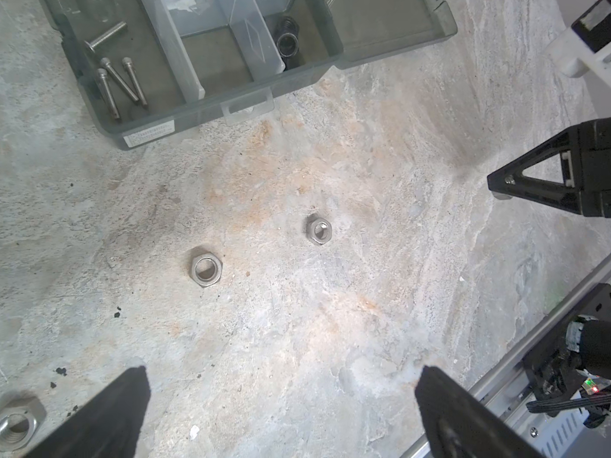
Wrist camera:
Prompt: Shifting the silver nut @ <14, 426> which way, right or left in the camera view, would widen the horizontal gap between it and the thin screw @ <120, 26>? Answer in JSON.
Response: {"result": "left"}

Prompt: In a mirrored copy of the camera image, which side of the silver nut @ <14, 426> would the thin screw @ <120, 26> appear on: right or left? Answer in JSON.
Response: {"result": "left"}

